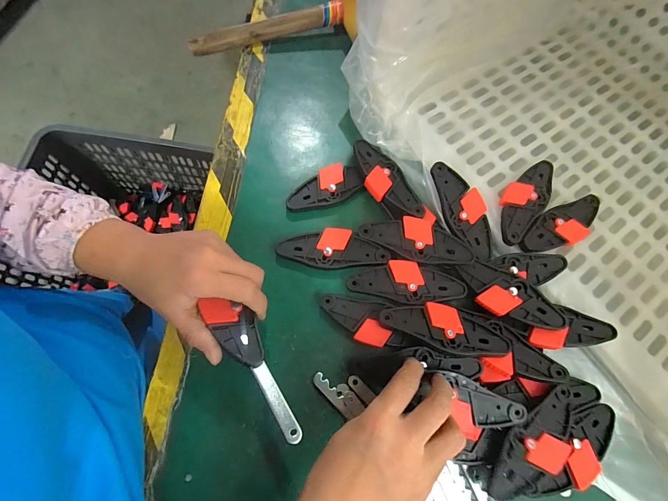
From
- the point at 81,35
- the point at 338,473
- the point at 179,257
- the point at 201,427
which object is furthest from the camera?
the point at 81,35

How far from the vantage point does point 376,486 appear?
0.224 metres

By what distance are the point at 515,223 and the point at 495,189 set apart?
0.051 metres

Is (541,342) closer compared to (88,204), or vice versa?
(88,204)

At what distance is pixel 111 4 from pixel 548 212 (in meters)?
1.959

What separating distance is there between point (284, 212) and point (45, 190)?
21.7cm

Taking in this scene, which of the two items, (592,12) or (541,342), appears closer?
(541,342)

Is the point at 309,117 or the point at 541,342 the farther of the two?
the point at 309,117

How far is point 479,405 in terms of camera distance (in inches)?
11.89

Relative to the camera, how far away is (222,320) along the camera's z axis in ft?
0.941

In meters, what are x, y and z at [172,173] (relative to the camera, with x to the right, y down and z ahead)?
(-0.436, -0.209, 0.878)

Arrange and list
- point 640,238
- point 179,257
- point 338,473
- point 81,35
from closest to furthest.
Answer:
point 338,473 < point 179,257 < point 640,238 < point 81,35

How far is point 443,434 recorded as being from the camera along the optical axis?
0.800 ft

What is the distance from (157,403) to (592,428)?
42.4cm

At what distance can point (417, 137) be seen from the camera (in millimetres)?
415

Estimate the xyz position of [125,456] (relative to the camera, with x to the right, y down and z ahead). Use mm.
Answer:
(-164, 162, 255)

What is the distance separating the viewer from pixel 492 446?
308mm

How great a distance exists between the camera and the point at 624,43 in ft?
1.545

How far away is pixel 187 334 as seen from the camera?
0.272 meters

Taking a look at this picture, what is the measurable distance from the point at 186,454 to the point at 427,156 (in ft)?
1.351

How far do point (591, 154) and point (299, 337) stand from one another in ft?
1.466

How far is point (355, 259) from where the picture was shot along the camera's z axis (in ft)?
1.205

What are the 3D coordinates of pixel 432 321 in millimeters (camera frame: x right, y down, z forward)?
(100, 72, 330)
